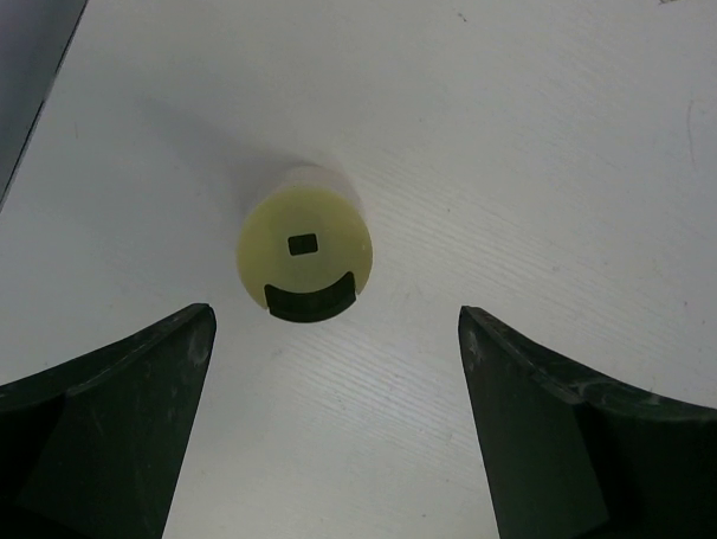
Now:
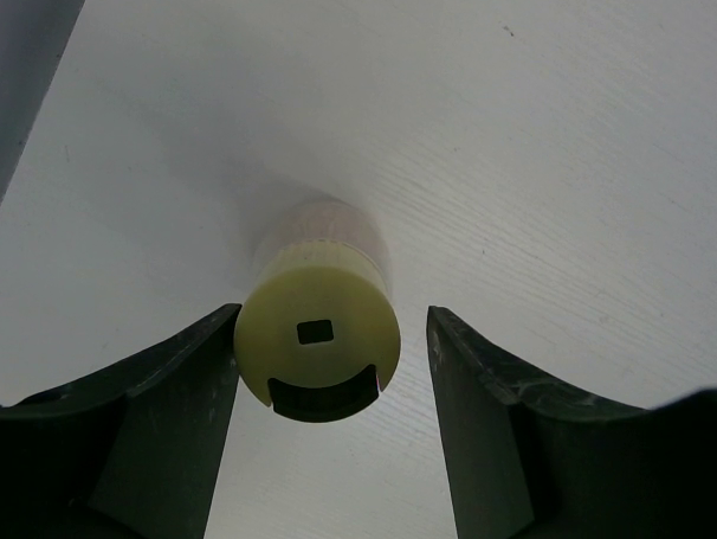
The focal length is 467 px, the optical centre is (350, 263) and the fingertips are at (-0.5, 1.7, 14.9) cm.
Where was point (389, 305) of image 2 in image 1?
[363, 222]
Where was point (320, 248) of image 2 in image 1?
[306, 182]
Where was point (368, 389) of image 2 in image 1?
[348, 294]
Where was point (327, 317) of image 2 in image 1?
[313, 232]
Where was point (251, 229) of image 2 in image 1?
[241, 193]
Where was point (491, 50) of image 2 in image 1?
[448, 34]
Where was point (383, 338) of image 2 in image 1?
[359, 249]
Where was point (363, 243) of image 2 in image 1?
[344, 190]
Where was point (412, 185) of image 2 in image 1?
[384, 152]
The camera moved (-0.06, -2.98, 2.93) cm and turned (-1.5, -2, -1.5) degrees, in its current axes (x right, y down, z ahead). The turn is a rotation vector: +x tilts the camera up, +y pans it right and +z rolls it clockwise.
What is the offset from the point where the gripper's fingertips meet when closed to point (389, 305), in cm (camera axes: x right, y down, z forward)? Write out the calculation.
In image 1: (363, 222)
Lens distortion: small
Corrected for the turn = (363, 222) rotated by (1.5, 2, 1.5) degrees = (381, 210)
Shift in y = 210 - 305 = -95 px
Pixels from centre = 210 - 263 = -53 px
Depth = (focal length × move down - pixels from centre × move ahead) / shift = (467 × (-2.98) - (-53) × 2.93) / (-95) = (-1391.66 - (-155.29)) / (-95) = -1236.37 / (-95) = 13.0 cm
Right of the camera = (x - centre x) × depth / focal length = (389 - 350) × 13.0 / 467 = 1.1 cm
Down from the camera = (y - centre y) × depth / focal length = (305 - 263) × 13.0 / 467 = 1.2 cm
Offset = (right, down, depth) - fingertips = (1.1, 1.2, 13.0) - (-0.5, 1.7, 14.9) = (1.6, -0.5, -1.9) cm
Between the fingers? maybe
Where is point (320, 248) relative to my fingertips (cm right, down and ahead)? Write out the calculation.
In image 1: (306, 182)
Lens distortion: small
Corrected for the turn = (306, 182) rotated by (1.5, 2, 1.5) degrees = (325, 169)
Shift in y = 169 - 248 = -79 px
Pixels from centre = 169 - 263 = -94 px
Depth = (focal length × move down - pixels from centre × move ahead) / shift = (467 × (-2.98) - (-94) × 2.93) / (-79) = (-1391.66 - (-275.42)) / (-79) = -1116.24 / (-79) = 14.1 cm
Right of the camera = (x - centre x) × depth / focal length = (320 - 350) × 14.1 / 467 = -0.9 cm
Down from the camera = (y - centre y) × depth / focal length = (248 - 263) × 14.1 / 467 = -0.5 cm
Offset = (right, down, depth) - fingertips = (-0.9, -0.5, 14.1) - (-0.5, 1.7, 14.9) = (-0.4, -2.2, -0.8) cm
Between the fingers? no
